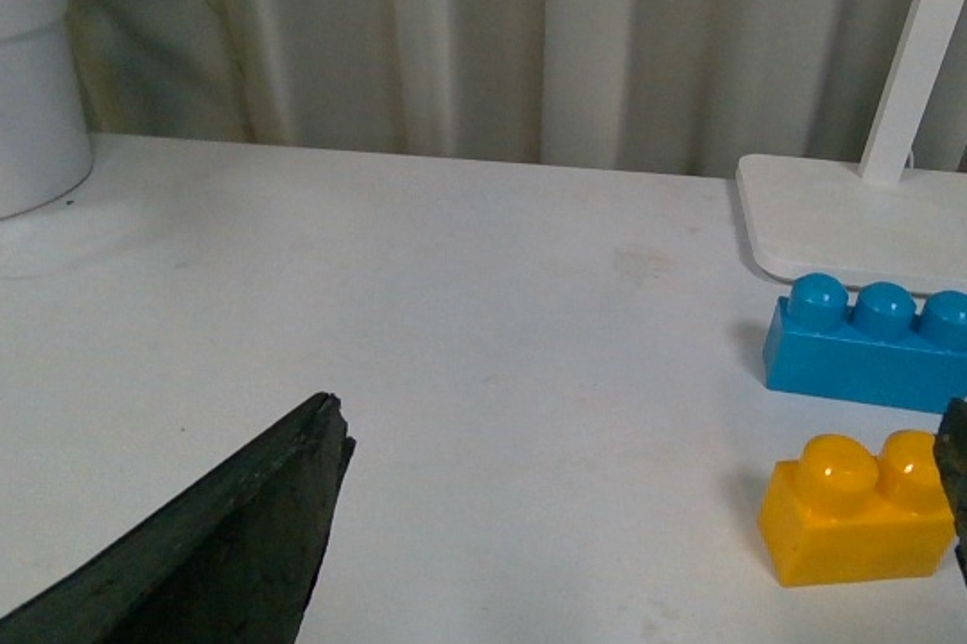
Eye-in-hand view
How much further along its pointing direction must the tool tip go to reach the level of the yellow block, in cm? Leave out the unit.
Answer:
10.2
I'm trying to aim at the yellow block — tell me the sideways and up/down shift. [cm] Leave out the unit. Positive means right and up.
Answer:
+9.1, -13.3
